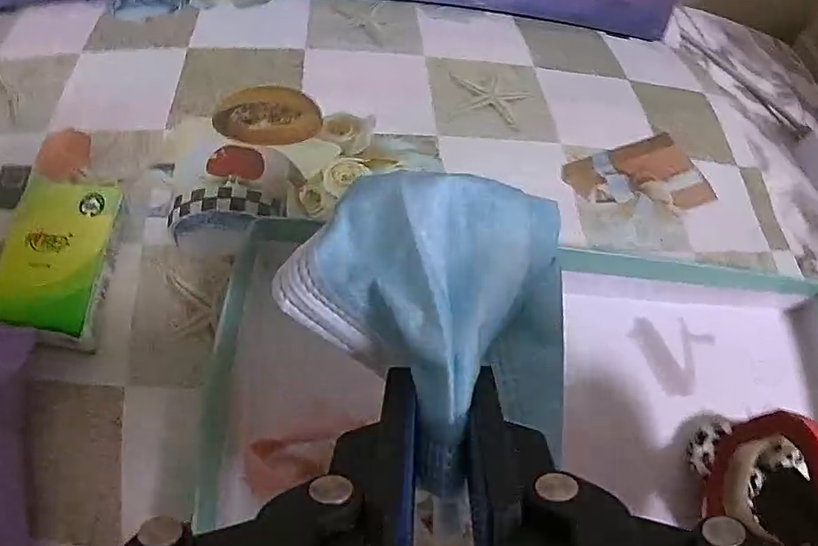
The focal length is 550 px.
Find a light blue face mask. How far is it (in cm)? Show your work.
Position in the image: (435, 277)
Edges: (414, 173), (422, 487)
Apparent size = √((422 − 414)² + (487 − 173)²) = 314 px
Physical size ≈ 7.0 cm
Depth = focal length × physical size / apparent size = 550 × 7.0 / 314 = 12.3 cm
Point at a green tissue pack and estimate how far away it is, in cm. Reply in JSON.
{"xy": [54, 264], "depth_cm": 16.9}
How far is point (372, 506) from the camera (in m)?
0.08
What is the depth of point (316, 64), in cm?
27.8
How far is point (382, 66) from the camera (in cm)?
28.7
